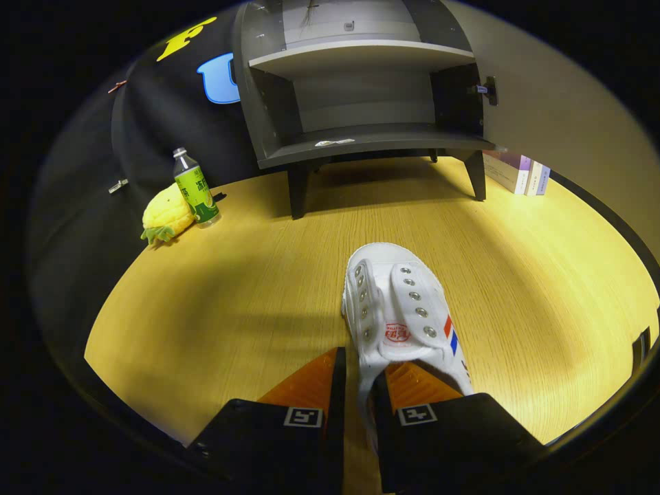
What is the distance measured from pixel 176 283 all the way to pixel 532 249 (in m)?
0.535

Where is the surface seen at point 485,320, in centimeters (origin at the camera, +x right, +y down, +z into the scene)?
(13.6, 7.4, 15.6)

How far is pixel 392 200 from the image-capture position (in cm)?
35.7

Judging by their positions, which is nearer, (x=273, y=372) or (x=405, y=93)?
(x=273, y=372)

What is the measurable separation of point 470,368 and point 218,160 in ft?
2.781

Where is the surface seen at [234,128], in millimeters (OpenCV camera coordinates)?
(-310, -427, 568)

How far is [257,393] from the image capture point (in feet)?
0.498

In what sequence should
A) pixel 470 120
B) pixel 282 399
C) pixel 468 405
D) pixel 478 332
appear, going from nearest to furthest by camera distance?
pixel 468 405 < pixel 282 399 < pixel 478 332 < pixel 470 120

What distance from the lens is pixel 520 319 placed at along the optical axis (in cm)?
14.1

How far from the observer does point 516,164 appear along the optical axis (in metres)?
0.273

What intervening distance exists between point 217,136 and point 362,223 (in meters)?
0.624

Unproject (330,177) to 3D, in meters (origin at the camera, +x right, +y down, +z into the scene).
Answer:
(-0.002, -0.189, 0.509)

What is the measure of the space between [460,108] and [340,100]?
29.3 cm

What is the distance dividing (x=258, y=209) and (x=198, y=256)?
0.167m

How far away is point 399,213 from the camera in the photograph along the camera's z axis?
32.2 cm

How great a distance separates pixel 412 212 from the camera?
31.7 cm

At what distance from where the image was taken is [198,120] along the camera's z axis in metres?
0.532

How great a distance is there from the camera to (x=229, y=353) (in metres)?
0.193

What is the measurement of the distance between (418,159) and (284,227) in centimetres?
39.6

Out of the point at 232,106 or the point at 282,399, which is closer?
the point at 282,399

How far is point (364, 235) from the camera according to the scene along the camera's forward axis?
296 millimetres

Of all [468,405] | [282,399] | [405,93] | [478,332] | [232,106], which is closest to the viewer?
[468,405]

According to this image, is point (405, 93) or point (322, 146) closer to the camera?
point (322, 146)
